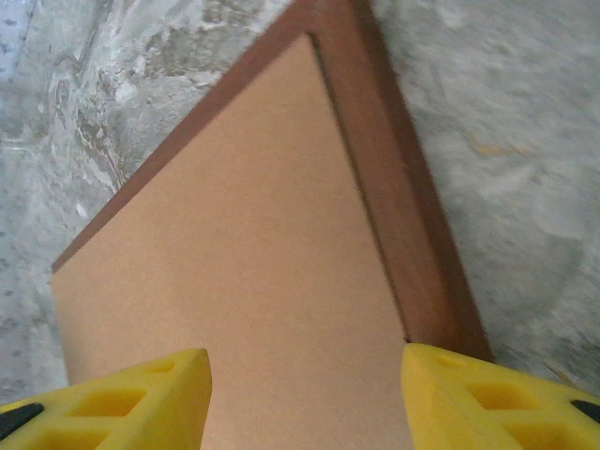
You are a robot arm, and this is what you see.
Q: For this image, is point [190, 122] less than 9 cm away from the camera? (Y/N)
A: N
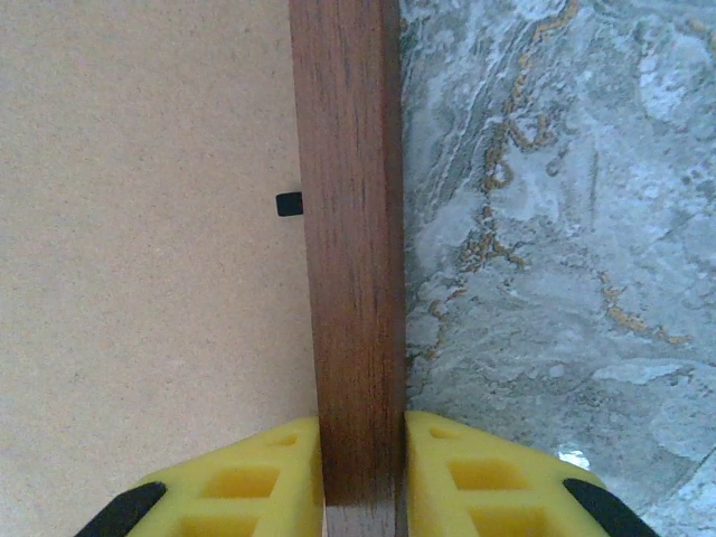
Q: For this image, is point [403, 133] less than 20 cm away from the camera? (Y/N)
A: Y
